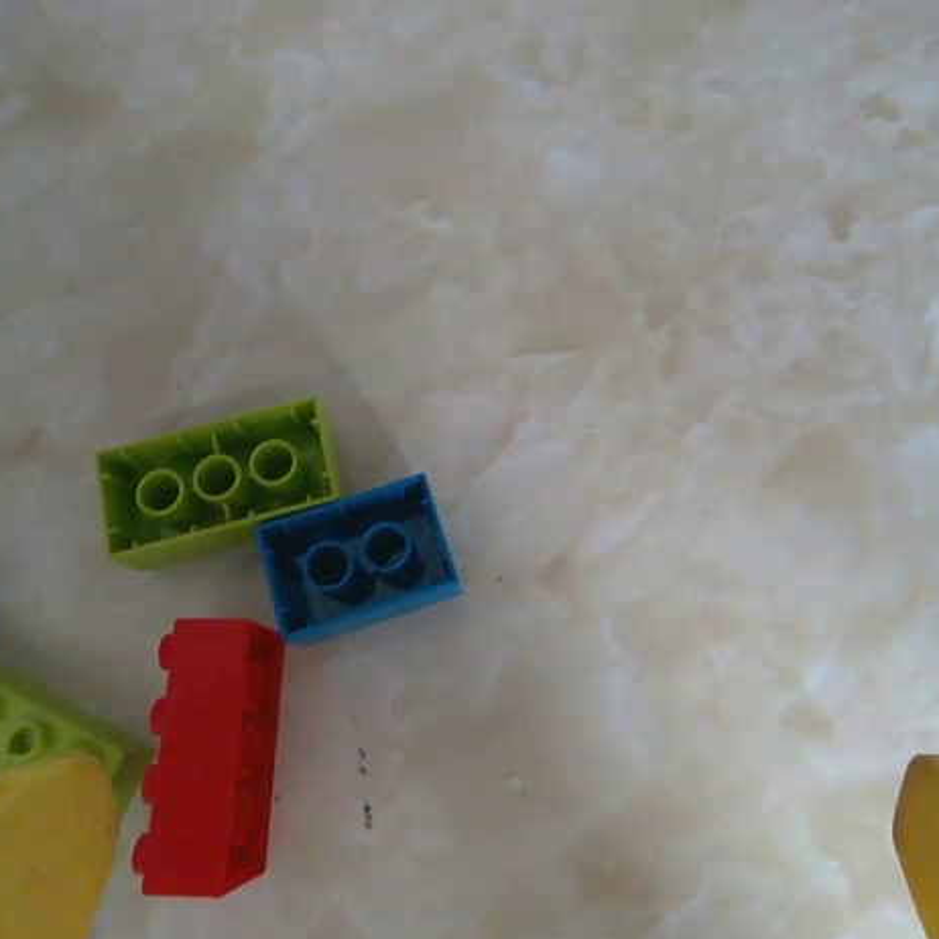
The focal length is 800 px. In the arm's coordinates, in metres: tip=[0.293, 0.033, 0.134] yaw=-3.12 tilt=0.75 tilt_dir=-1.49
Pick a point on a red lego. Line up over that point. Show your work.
Red lego: at (206, 787)
Going straight down, the gripper lands at: (532, 767)
Offset right in the image: about -0.076 m
Offset up in the image: about -0.004 m
Image right, in the arm's axes = (cos(yaw), sin(yaw)) = (cos(-3.12), sin(-3.12)) = (-1.000, -0.022)
Image up, in the arm's axes = (-sin(yaw), cos(yaw)) = (0.022, -1.000)
Move = offset right * image right + offset up * image up = -0.076 * (-1.000, -0.022) + (-0.004) * (0.022, -1.000) = (0.076, 0.006) m
Goal = tip + move = (0.293, 0.033) + (0.076, 0.006) = (0.369, 0.039) m
Distance to move = sqrt(0.076^2 + 0.006^2) = 0.076 m
Lined up to begin with (within 0.02 m)? 0.076 >= 0.02, so no
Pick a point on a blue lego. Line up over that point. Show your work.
Blue lego: at (360, 559)
Going straight down, the gripper lands at: (532, 767)
Offset right in the image: about -0.046 m
Offset up in the image: about 0.054 m
Image right, in the arm's axes = (cos(yaw), sin(yaw)) = (cos(-3.12), sin(-3.12)) = (-1.000, -0.022)
Image up, in the arm's axes = (-sin(yaw), cos(yaw)) = (0.022, -1.000)
Move = offset right * image right + offset up * image up = -0.046 * (-1.000, -0.022) + 0.054 * (0.022, -1.000) = (0.047, -0.053) m
Goal = tip + move = (0.293, 0.033) + (0.047, -0.053) = (0.340, -0.020) m
Distance to move = sqrt(0.047^2 + (-0.053)^2) = 0.071 m
Lined up to begin with (within 0.02 m)? 0.071 >= 0.02, so no
